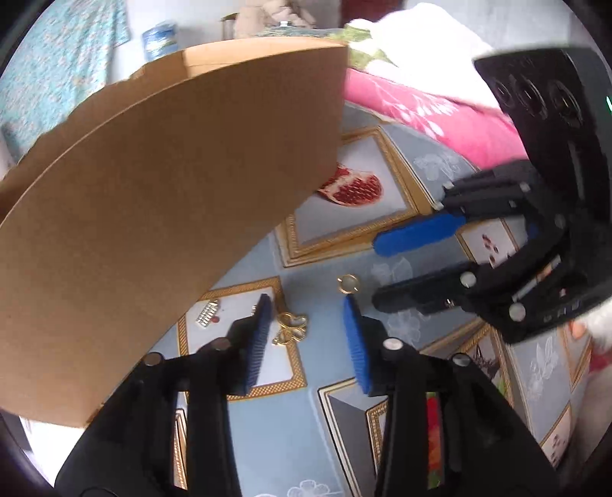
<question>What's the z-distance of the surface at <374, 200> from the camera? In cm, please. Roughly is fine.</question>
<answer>18 cm</answer>
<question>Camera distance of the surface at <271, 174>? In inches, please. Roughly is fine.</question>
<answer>5 in</answer>
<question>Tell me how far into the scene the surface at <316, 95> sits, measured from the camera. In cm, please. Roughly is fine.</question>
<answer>11 cm</answer>
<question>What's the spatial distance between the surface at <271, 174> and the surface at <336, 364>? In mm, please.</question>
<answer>111 mm</answer>
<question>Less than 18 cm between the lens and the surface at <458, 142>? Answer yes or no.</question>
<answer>no</answer>
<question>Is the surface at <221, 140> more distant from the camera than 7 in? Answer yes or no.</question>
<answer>no</answer>
